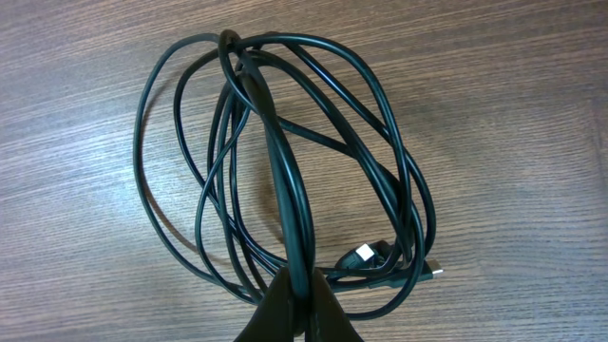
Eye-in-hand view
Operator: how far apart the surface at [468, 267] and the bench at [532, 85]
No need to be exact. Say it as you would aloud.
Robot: twelve centimetres
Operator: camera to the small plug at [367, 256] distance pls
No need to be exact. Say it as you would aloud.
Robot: nineteen centimetres
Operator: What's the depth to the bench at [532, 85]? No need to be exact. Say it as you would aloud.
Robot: nineteen centimetres
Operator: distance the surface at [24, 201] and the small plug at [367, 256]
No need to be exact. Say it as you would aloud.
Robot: twenty-six centimetres
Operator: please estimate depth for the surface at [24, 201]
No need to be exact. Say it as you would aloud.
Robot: twenty-four centimetres
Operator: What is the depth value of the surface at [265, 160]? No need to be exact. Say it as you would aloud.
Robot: twenty-one centimetres
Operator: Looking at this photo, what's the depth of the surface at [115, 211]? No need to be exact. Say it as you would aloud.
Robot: twenty-three centimetres
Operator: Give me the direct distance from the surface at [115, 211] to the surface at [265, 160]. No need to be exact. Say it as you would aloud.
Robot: twelve centimetres
